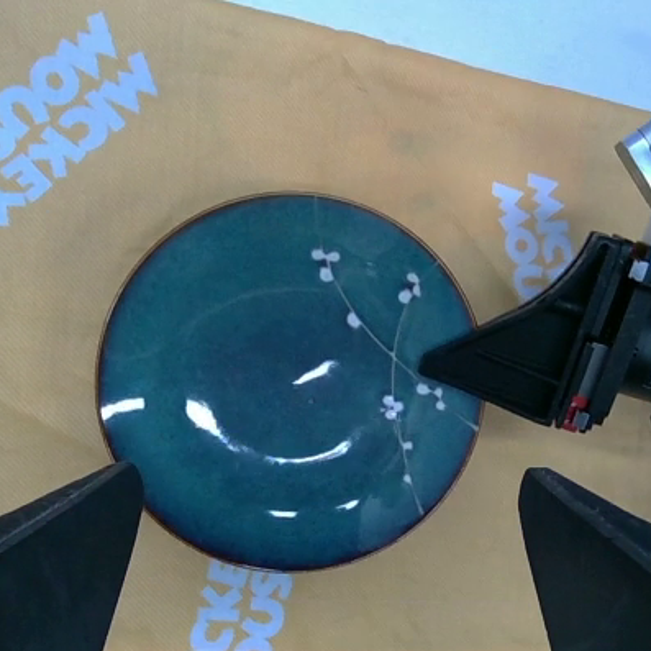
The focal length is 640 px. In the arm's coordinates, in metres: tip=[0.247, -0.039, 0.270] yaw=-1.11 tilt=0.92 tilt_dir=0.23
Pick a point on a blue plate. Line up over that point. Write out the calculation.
Blue plate: at (279, 422)
Going straight down, the gripper lands at: (235, 433)
Gap right in the picture ≈ 0.025 m
Gap up in the picture ≈ 0.007 m
Picture right, in the arm's axes = (cos(yaw), sin(yaw)) = (cos(-1.11), sin(-1.11)) = (0.445, -0.896)
Picture up, in the arm's axes = (-sin(yaw), cos(yaw)) = (0.896, 0.445)
Move = gap right * picture right + gap up * picture up = 0.025 * (0.445, -0.896) + 0.007 * (0.896, 0.445) = (0.017, -0.019) m
Target = tip + move = (0.247, -0.039) + (0.017, -0.019) = (0.264, -0.058) m
Distance to move = sqrt(0.017^2 + (-0.019)^2) = 0.025 m
Lined up already (within 0.02 m)? 0.025 >= 0.02, so no
